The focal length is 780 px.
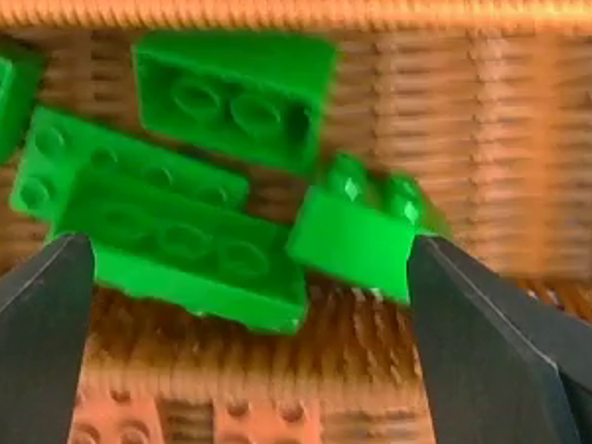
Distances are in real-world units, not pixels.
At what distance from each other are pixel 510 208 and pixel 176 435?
12.3cm

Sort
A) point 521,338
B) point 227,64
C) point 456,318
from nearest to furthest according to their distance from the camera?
point 521,338 < point 456,318 < point 227,64

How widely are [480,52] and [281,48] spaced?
0.057m

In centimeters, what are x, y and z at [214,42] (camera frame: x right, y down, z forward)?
(-2.0, -4.4, 18.8)

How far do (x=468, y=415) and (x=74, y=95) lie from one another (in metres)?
0.152

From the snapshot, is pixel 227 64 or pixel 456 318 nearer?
pixel 456 318

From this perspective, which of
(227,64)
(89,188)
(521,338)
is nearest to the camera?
(521,338)

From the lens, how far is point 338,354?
195 mm

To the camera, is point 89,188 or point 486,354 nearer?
point 486,354

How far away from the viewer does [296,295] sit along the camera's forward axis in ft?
0.637

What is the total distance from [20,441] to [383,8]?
103mm

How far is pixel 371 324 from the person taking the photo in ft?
0.690

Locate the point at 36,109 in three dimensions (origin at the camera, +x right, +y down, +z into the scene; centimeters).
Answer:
(-7.3, -3.2, 21.3)

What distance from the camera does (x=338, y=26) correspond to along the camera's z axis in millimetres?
158

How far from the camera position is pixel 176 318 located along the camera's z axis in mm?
210

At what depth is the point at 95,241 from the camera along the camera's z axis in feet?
0.629

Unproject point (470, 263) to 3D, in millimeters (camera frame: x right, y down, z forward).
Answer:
(28, 6, 129)

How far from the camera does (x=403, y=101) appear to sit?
0.704ft

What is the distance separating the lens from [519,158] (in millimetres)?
217

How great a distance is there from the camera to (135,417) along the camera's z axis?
0.238 metres

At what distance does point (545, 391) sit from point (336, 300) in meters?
0.138

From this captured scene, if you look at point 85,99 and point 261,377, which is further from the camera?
point 85,99
